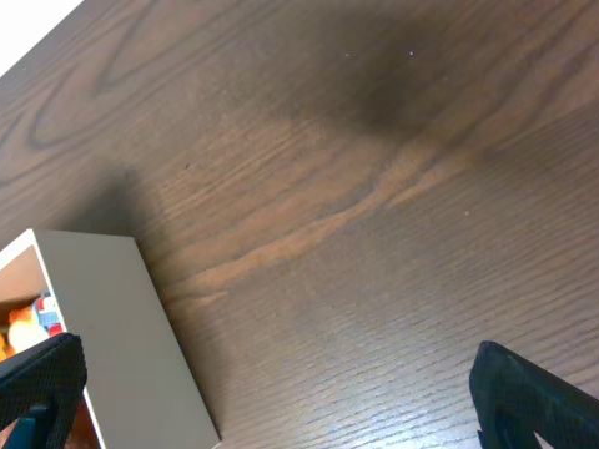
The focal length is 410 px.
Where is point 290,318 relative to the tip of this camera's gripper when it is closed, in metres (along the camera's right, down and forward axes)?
(-0.001, 0.034, 0.203)

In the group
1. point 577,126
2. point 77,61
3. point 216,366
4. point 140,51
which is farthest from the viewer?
point 77,61

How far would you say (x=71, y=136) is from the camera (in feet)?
1.279

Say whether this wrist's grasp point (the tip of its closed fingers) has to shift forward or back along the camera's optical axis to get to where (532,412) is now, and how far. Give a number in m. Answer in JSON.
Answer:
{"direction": "back", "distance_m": 0.020}

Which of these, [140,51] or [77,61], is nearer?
[140,51]

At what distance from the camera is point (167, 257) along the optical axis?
33.8 centimetres

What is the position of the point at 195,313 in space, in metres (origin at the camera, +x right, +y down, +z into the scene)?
(-0.085, 0.072, 0.324)

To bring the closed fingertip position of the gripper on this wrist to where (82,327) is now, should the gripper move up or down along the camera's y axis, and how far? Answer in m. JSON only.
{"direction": "down", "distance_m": 0.031}

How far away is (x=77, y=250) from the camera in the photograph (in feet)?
0.927

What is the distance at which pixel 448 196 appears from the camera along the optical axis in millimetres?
270

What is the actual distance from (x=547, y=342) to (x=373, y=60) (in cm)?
21.4

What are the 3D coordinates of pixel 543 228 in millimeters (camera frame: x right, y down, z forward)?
(145, 3, 251)

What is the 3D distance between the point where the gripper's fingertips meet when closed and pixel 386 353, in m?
0.197

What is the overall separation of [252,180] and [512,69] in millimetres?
191

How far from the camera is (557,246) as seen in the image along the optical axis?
248 mm

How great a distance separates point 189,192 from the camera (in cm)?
33.7

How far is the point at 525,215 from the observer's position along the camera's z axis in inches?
10.03

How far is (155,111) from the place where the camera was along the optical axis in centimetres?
35.7

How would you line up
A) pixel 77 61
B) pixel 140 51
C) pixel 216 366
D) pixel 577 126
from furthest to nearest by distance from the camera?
1. pixel 77 61
2. pixel 140 51
3. pixel 216 366
4. pixel 577 126

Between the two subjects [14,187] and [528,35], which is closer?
[528,35]

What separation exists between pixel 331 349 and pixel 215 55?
257 millimetres

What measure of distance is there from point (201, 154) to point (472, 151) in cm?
20.6

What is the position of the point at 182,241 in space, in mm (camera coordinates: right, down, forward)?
(-98, 14, 335)

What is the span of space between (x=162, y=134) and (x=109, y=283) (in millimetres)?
140

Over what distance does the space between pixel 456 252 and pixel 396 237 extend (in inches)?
1.50

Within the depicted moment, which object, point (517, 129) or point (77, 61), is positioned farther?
point (77, 61)

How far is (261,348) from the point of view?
30.3cm
